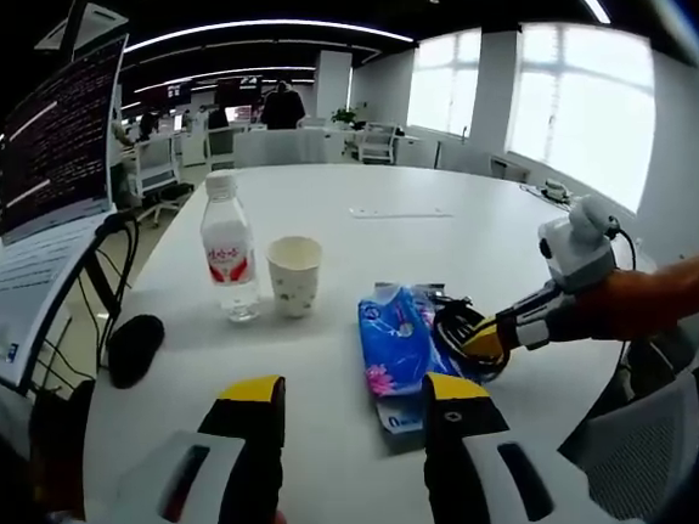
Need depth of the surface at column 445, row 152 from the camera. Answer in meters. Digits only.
1.584
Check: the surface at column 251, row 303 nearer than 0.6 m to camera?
Yes
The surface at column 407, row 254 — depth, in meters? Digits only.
0.456
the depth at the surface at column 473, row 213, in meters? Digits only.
0.700
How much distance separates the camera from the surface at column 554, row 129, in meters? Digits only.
1.726
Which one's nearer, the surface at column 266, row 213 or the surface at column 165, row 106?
surface at column 266, row 213
